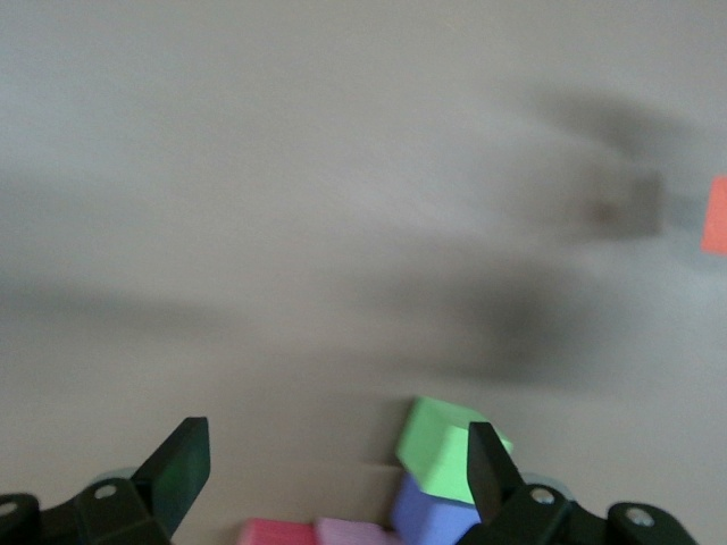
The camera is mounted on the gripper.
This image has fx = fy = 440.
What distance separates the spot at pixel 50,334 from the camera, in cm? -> Maybe 31.5 centimetres.
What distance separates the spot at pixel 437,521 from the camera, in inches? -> It's 14.2 inches away.
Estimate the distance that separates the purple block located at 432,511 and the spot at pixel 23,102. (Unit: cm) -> The distance is about 42.3 centimetres.
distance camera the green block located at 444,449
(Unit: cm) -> About 34.7 centimetres.
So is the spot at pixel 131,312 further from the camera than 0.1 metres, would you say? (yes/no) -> yes
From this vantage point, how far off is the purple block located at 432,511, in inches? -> 14.2 inches, roughly.
